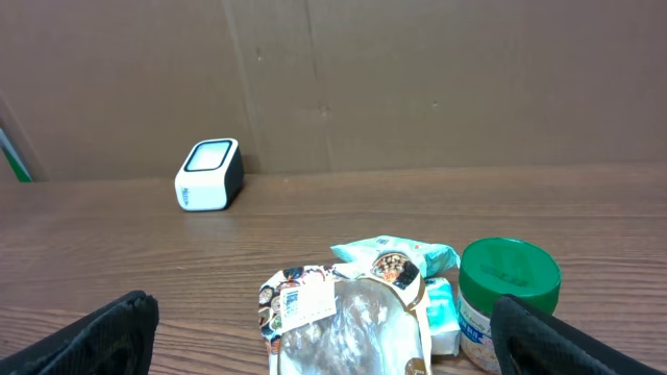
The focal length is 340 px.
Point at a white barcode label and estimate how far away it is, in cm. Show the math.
Position in the image: (306, 300)
Edge pixels: (281, 311), (335, 300)
Size in the image = sqrt((335 - 281)^2 + (311 - 300)^2) = 55 px
True size: about 4.7 cm
Depth = focal length * true size / size in the image = 340 * 4.7 / 55 = 29.1 cm
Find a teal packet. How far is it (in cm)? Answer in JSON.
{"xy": [434, 256], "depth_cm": 31.3}
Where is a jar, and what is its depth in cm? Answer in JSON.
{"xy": [508, 267], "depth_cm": 24.2}
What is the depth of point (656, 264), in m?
0.335
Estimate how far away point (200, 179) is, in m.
0.553
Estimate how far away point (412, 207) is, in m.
0.496
